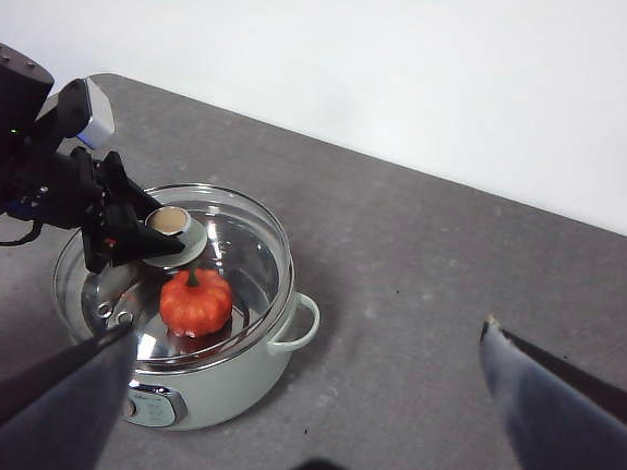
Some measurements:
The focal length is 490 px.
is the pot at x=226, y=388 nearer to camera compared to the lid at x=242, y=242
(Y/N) Y
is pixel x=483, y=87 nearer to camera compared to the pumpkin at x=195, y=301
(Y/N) N
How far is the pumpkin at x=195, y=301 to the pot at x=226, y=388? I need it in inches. 4.2 in
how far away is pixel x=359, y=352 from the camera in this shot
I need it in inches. 24.5 in
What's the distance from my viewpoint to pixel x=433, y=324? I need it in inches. 26.0 in
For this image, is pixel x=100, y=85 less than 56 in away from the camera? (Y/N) Y
